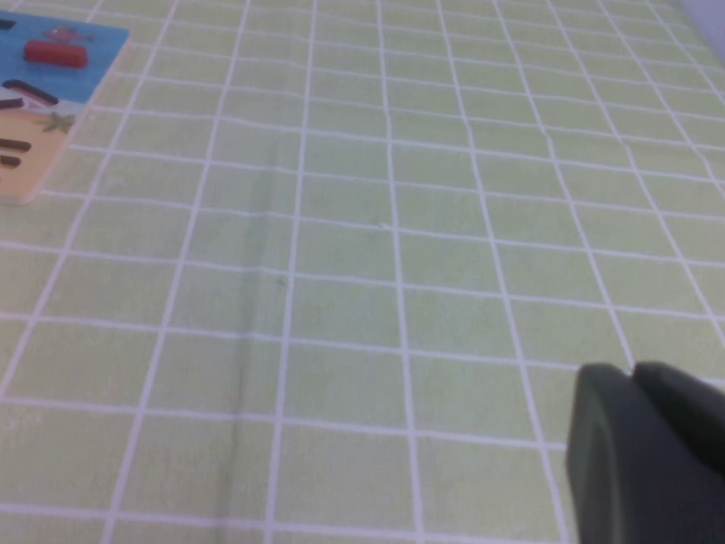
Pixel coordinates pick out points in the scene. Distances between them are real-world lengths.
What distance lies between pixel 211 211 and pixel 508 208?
0.486ft

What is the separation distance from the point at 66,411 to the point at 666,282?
26.5 cm

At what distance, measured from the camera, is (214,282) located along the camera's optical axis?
30.4 centimetres

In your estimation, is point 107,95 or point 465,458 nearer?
point 465,458

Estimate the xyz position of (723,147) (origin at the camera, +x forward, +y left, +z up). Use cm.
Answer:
(45.6, -21.9, 7.6)

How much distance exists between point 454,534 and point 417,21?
40.5 cm

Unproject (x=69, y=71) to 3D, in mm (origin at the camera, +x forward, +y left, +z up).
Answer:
(408, 162, 112)

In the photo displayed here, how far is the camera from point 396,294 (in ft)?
1.03

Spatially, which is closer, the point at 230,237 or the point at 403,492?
the point at 403,492

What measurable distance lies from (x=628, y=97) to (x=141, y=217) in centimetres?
33.0

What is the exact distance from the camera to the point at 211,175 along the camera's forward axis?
36.1 cm

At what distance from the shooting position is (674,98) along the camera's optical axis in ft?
1.63

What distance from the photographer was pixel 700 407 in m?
0.09

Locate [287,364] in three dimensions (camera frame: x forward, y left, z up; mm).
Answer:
(276, 28, -35)

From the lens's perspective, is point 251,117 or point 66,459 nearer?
point 66,459

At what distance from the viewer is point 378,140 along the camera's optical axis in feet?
1.33

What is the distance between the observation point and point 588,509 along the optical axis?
53 millimetres

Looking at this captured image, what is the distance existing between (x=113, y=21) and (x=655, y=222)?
349 mm

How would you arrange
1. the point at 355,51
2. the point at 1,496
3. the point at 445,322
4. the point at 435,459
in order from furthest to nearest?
1. the point at 355,51
2. the point at 445,322
3. the point at 435,459
4. the point at 1,496

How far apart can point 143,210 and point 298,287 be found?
8.4 centimetres

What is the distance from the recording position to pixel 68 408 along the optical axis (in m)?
0.25

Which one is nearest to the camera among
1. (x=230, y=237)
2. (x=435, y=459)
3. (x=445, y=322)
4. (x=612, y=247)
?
(x=435, y=459)

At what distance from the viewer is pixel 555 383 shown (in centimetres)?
28.9
